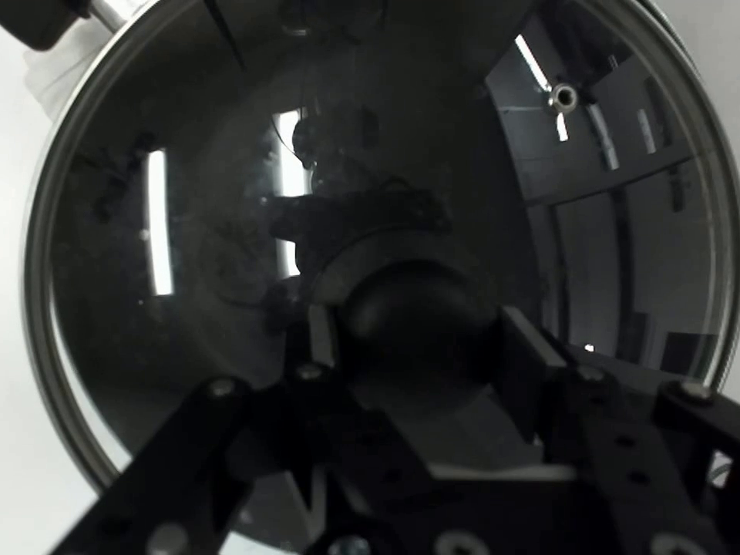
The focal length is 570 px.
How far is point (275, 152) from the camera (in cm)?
19.5
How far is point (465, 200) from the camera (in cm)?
19.9
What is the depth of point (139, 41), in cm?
18.9
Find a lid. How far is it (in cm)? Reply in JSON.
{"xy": [293, 128], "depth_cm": 19.3}
